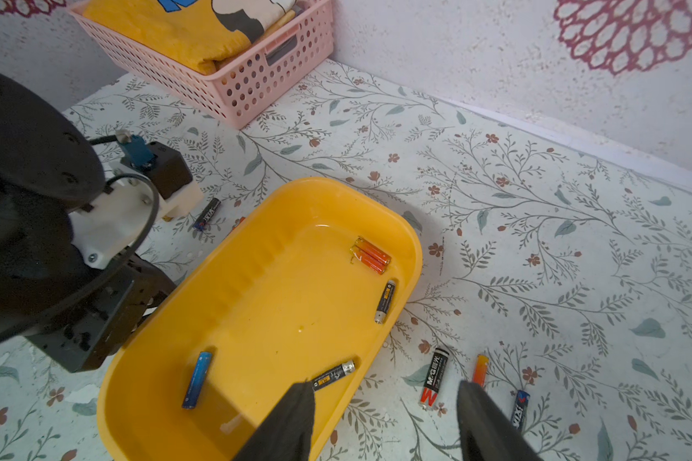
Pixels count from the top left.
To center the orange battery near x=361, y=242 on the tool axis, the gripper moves 0.03 m left and 0.05 m down.
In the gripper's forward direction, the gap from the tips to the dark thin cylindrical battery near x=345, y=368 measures 0.12 m.
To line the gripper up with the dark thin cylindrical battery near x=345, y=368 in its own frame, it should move 0.04 m left and 0.12 m down.
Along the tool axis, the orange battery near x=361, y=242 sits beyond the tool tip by 0.21 m.
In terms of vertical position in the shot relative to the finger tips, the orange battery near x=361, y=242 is further up.
